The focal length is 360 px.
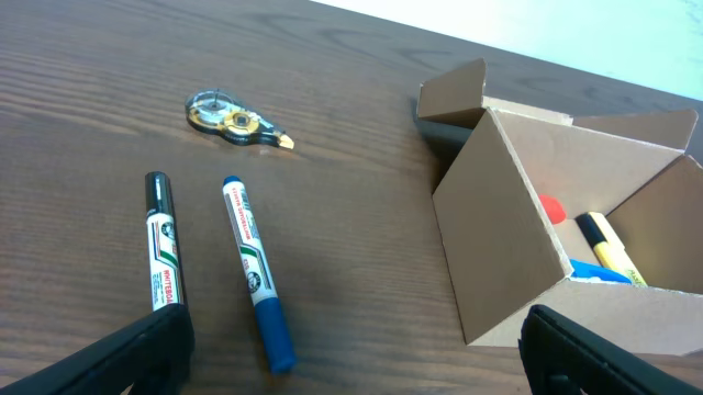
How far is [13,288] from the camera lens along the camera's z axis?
19.0 centimetres

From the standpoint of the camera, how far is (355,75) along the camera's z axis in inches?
16.83

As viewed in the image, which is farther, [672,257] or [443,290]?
[672,257]

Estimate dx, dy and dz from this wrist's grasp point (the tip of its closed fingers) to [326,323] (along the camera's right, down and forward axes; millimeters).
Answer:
(-16, 44, 128)

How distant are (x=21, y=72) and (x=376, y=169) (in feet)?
1.003

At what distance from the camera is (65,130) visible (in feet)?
0.870

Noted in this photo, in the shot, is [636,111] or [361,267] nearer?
[361,267]

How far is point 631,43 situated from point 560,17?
0.153 meters

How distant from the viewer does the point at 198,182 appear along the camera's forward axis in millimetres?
266

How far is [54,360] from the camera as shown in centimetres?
17.5

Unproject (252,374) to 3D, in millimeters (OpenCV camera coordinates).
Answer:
(-56, 96, 194)

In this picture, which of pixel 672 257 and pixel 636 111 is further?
pixel 636 111

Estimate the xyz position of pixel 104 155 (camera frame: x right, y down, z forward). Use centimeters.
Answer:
(-18.4, -3.2, 26.0)

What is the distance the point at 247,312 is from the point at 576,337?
18.3 centimetres

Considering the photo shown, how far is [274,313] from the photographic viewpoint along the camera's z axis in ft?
0.668

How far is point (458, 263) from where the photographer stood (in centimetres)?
26.1

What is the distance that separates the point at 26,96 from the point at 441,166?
1.165ft

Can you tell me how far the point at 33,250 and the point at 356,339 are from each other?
19.7 centimetres

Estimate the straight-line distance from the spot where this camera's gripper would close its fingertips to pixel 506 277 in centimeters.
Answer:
14.2

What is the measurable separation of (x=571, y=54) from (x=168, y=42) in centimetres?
64.2

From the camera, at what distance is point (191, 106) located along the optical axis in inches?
11.64

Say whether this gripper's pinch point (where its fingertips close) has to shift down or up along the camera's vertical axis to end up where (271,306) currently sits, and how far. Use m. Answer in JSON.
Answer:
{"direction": "down", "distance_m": 0.029}

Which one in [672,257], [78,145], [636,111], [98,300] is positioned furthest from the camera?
[636,111]

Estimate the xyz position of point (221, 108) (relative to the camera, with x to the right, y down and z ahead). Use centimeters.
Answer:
(-11.4, -7.8, 30.5)

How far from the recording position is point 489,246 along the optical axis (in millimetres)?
225

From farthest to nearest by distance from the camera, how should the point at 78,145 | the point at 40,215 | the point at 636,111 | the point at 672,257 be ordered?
the point at 636,111 → the point at 672,257 → the point at 78,145 → the point at 40,215

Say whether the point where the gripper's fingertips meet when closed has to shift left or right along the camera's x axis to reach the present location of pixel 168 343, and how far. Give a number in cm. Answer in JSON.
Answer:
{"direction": "left", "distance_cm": 4.3}
